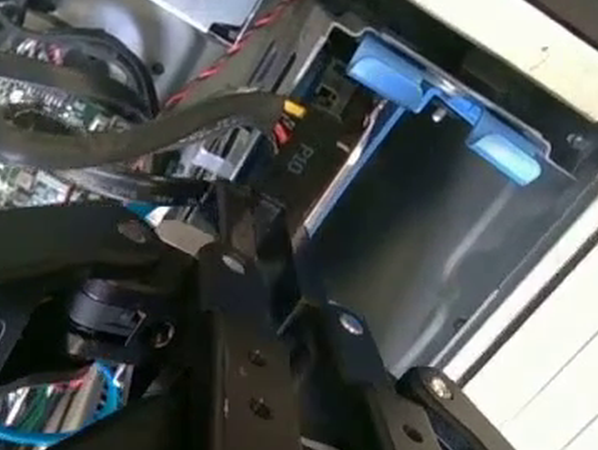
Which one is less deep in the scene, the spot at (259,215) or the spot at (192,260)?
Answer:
That's the spot at (192,260).
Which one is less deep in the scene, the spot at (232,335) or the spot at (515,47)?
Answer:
That's the spot at (232,335).
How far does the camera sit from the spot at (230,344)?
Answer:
It's roughly 3.7 in from the lens.
